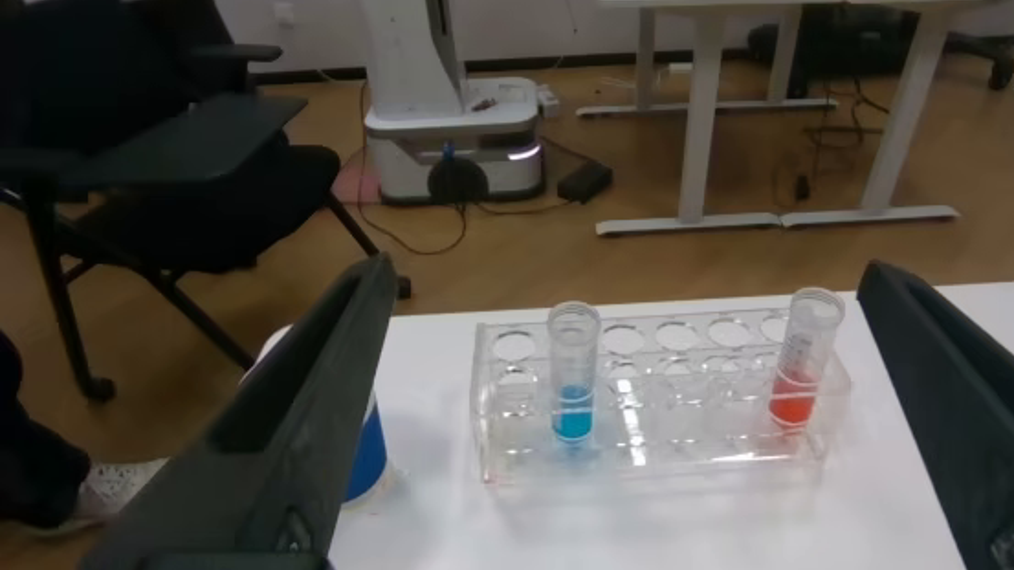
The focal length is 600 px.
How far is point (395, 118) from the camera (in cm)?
190.9
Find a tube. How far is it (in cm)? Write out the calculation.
Location: (573, 374)
Opposite edges: (549, 377), (596, 377)
Size in pixels = 596 − 549 = 47 px
True size ≈ 2.9 cm
Distance = focal length × true size / size in pixels = 600 × 2.9 / 47 = 37.0 cm
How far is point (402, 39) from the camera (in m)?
1.767
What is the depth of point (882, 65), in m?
2.969
